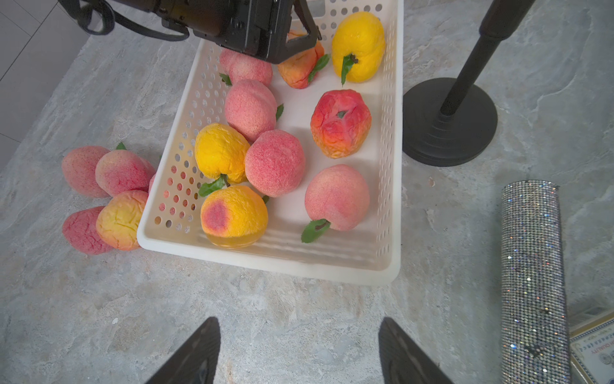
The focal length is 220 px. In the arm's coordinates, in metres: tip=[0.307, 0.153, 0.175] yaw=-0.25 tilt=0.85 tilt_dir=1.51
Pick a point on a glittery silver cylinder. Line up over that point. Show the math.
Glittery silver cylinder: at (531, 282)
Where the gripper would land: (328, 305)
Gap right in the image ≈ 0.176 m
Gap up in the image ≈ 0.022 m
Image right, in the arm's axes = (cos(yaw), sin(yaw)) = (cos(-0.25), sin(-0.25)) = (0.969, -0.247)
Image up, in the arm's axes = (-sin(yaw), cos(yaw)) = (0.247, 0.969)
Move = gap right × image right + gap up × image up = 0.176 × (0.969, -0.247) + 0.022 × (0.247, 0.969) = (0.176, -0.022) m
Target = tip + move = (0.307, 0.153) + (0.176, -0.022) = (0.483, 0.131) m
Length of the move = √(0.176² + (-0.022)²) = 0.177 m
Lined up before the move (within 0.02 m)? 0.177 ≥ 0.02, so no
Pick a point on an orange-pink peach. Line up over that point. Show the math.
Orange-pink peach: at (299, 69)
Where the gripper would land: (328, 305)
Gap right in the image ≈ -0.026 m
Gap up in the image ≈ 0.283 m
Image right, in the arm's axes = (cos(yaw), sin(yaw)) = (cos(-0.25), sin(-0.25)) = (0.969, -0.247)
Image up, in the arm's axes = (-sin(yaw), cos(yaw)) = (0.247, 0.969)
Move = gap right × image right + gap up × image up = -0.026 × (0.969, -0.247) + 0.283 × (0.247, 0.969) = (0.045, 0.281) m
Target = tip + move = (0.307, 0.153) + (0.045, 0.281) = (0.352, 0.434) m
Length of the move = √(0.045² + 0.281²) = 0.285 m
Lined up before the move (within 0.02 m)? 0.285 ≥ 0.02, so no
